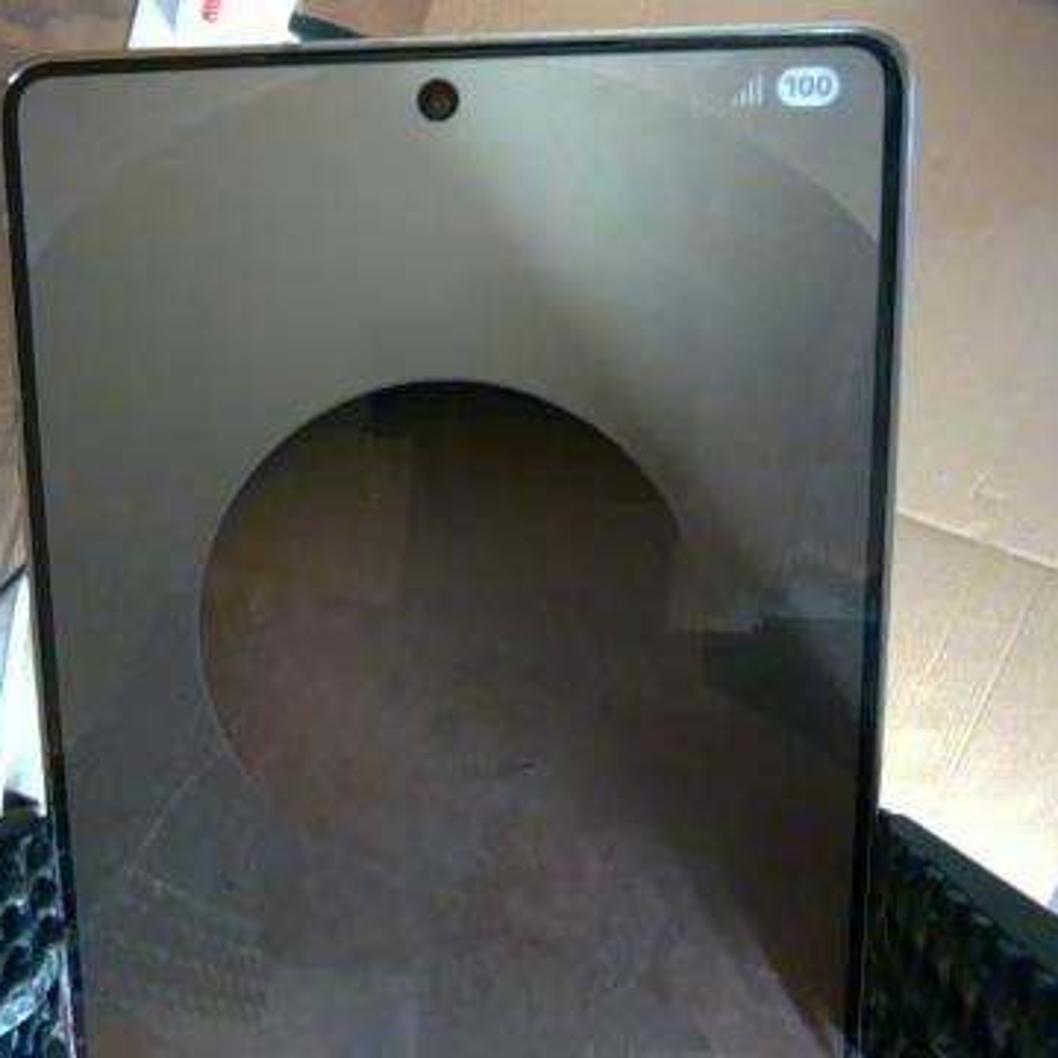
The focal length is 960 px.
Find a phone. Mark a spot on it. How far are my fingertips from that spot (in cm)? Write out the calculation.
Where the fingertips would meet: at (450, 869), depth ≈ 9.5 cm
Phone: at (456, 289), depth ≈ 8.4 cm
Ahead = object depth - fingertip depth = 8.4 - 9.5 = -1.1 cm
Right of the fingertips ≈ 0.1 cm
Down from the fingertips ≈ -5.5 cm
Straight-line distance = √(ahead² + right² + down²) = √((-1.1)² + 0.1² + (-5.5)²) = 5.6 cm
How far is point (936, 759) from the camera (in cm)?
83.0
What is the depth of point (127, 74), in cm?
8.2
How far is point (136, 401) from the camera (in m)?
0.087
